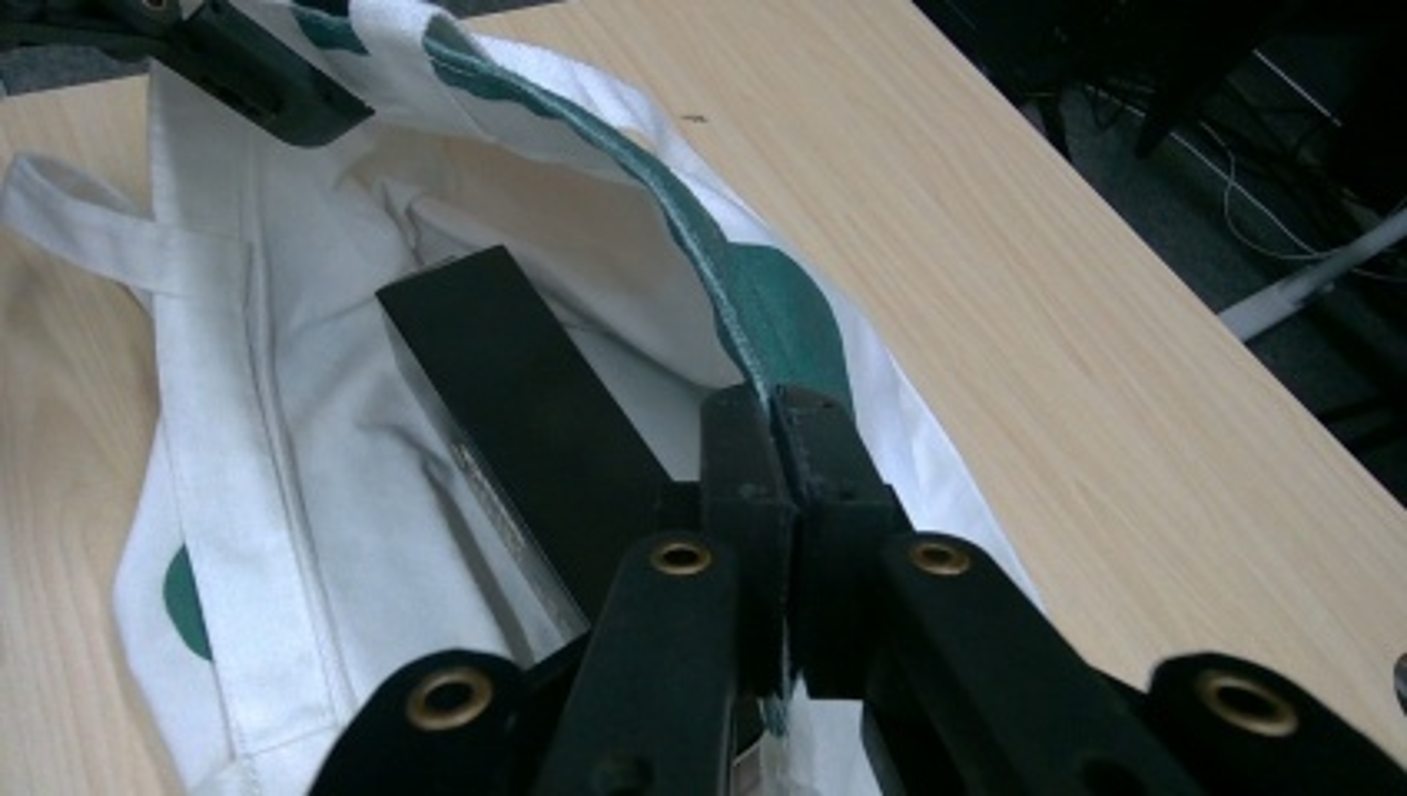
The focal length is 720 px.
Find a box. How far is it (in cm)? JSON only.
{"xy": [512, 399], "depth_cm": 23.5}
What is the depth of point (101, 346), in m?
0.270
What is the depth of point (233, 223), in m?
0.261
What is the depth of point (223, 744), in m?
0.207
